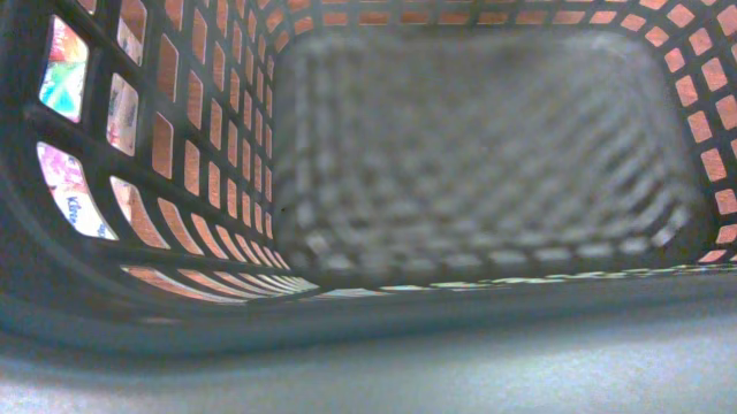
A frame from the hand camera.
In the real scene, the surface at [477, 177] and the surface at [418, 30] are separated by 15.1 centimeters, point to point.
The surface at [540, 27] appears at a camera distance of 35.5 centimeters.
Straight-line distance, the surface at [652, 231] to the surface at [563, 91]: 14.7 centimeters.
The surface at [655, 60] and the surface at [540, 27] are 11.4 centimeters apart.
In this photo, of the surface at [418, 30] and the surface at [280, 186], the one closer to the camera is the surface at [280, 186].
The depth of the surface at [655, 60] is 35.3 centimeters.
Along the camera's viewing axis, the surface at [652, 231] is 31.5 centimeters out.
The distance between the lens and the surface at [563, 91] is 34.9 centimeters.
